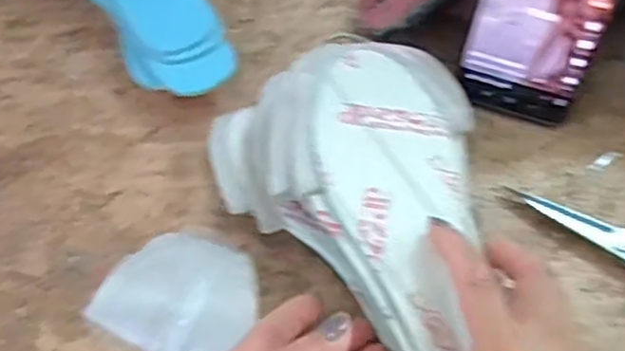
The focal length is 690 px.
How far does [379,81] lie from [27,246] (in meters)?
0.229

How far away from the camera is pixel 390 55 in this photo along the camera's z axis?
417mm

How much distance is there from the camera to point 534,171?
437 millimetres

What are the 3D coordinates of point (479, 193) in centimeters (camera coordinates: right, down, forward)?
(10.2, 1.1, 42.6)

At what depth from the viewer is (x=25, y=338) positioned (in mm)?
379

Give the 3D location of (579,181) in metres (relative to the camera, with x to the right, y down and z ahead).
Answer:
(0.166, 0.004, 0.430)

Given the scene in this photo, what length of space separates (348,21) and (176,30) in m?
0.126

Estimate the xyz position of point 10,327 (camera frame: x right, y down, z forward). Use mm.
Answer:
(-167, 85, 382)

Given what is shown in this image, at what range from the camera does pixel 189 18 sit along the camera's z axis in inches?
17.94

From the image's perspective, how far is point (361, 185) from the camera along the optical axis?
368 millimetres

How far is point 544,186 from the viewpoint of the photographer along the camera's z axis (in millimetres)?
430

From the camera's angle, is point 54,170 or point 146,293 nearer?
point 146,293

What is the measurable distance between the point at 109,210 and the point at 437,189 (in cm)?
19.7

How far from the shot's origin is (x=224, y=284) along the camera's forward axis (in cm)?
37.3

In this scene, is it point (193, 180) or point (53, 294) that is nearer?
point (53, 294)

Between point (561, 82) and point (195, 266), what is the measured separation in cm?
24.9

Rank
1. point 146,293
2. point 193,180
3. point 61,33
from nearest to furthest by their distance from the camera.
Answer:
1. point 146,293
2. point 193,180
3. point 61,33

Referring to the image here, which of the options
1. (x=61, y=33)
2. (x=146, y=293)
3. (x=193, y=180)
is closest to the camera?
(x=146, y=293)

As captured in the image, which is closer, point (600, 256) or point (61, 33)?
point (600, 256)

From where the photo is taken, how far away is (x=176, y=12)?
1.496ft

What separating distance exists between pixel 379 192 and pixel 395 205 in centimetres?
1.1

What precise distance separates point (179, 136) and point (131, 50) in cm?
6.5

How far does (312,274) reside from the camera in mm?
399
